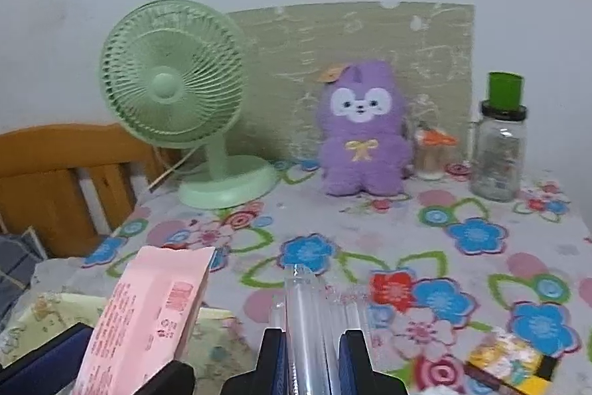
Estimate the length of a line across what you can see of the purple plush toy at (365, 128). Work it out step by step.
Physical size: about 12.0 cm
Edge pixels: (323, 131), (401, 126)
Size in the image = sqrt((401 - 323)^2 + (131 - 126)^2) = 78 px
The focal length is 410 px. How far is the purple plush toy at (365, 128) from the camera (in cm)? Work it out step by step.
Distance = focal length * physical size / size in the image = 410 * 12.0 / 78 = 63.1 cm
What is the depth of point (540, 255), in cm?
45.9
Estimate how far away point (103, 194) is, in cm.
85.7
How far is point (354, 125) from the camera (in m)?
0.592
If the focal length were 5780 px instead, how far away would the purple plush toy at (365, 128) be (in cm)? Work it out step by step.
Distance = focal length * physical size / size in the image = 5780 * 12.0 / 78 = 889.2 cm
